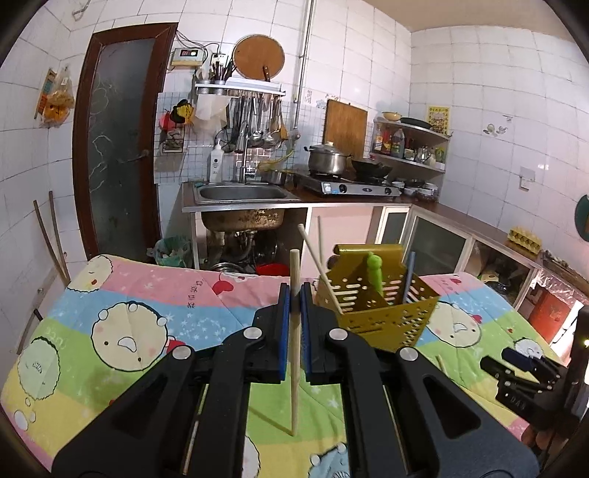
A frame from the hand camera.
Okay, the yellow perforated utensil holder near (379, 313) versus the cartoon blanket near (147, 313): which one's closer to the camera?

the yellow perforated utensil holder

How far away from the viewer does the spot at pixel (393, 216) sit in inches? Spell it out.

fifty-nine inches

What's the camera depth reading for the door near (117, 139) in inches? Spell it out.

forty inches

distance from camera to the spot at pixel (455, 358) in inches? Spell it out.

eleven inches

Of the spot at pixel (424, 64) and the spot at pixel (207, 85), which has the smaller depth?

the spot at pixel (207, 85)

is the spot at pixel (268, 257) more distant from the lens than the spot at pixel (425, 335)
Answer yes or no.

yes

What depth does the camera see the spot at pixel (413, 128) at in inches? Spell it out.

sixty-five inches

